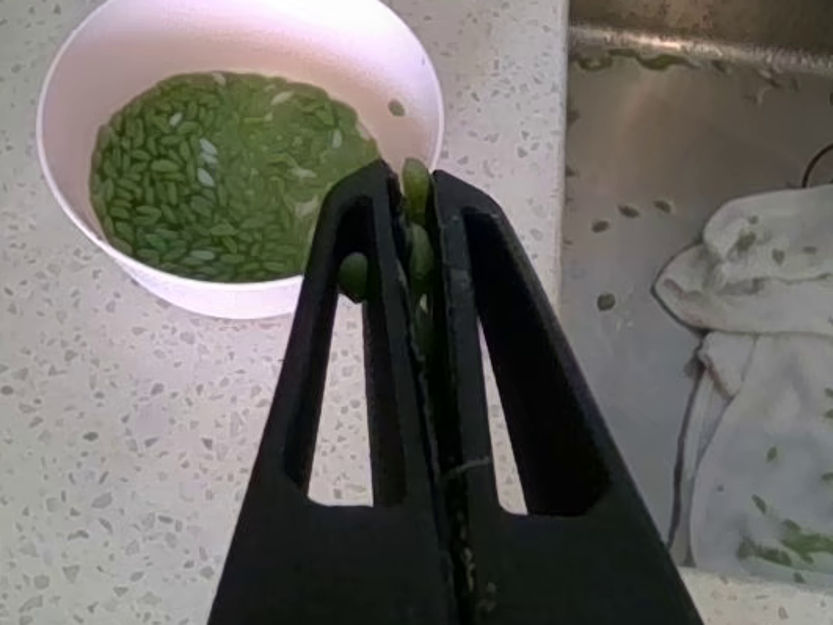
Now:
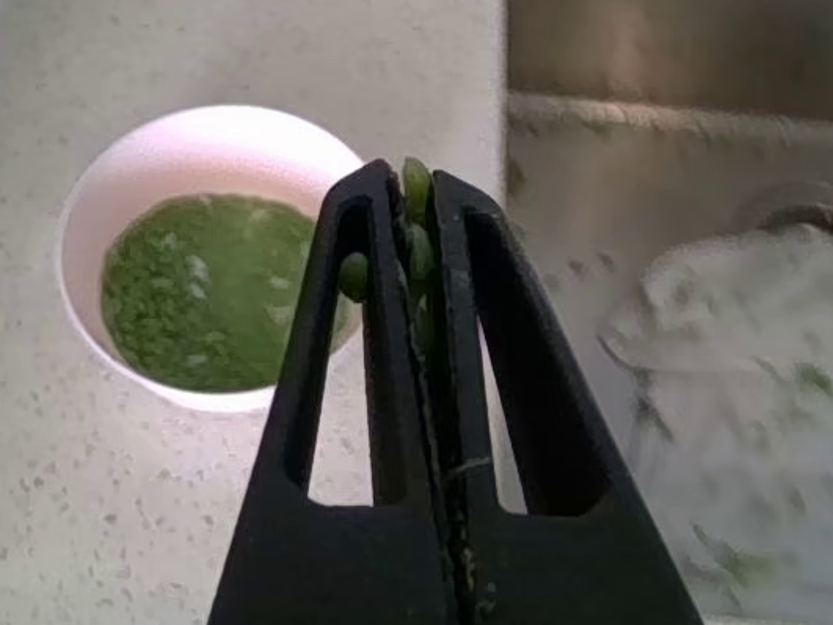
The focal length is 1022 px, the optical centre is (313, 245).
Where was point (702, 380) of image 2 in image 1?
[767, 341]
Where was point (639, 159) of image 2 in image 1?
[700, 97]
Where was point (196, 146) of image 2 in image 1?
[214, 9]
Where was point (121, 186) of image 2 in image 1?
[121, 53]
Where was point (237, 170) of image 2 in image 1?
[259, 43]
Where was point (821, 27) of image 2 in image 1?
out of view
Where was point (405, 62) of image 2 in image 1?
out of view
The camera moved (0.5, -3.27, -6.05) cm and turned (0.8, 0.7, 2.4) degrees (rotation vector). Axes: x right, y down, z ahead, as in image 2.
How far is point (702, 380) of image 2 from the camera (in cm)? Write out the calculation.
Match in image 1: (767, 341)
Lens distortion: small
Corrected for the turn = (767, 341) rotated by (-0.8, -0.7, -2.4) degrees = (757, 336)
Parallax in x = 757 - 702 = 55 px
Pixels from centre = 757 - 313 = 444 px
Depth = (focal length * move right - pixels from centre * move ahead) / parallax = (1022 * 0.5 - 444 * (-6.05)) / 55 = (511 - (-2686.2)) / 55 = 3197.2 / 55 = 58.1 cm
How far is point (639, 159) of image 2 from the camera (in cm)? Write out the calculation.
Match in image 1: (700, 97)
Lens distortion: small
Corrected for the turn = (700, 97) rotated by (-0.8, -0.7, -2.4) degrees = (679, 96)
Parallax in y = 96 - 159 = -63 px
Pixels from centre = 96 - 245 = -149 px
Depth = (focal length * move down - pixels from centre * move ahead) / parallax = (1022 * (-3.27) - (-149) * (-6.05)) / (-63) = (-3341.94 - 901.45) / (-63) = -4243.39 / (-63) = 67.4 cm
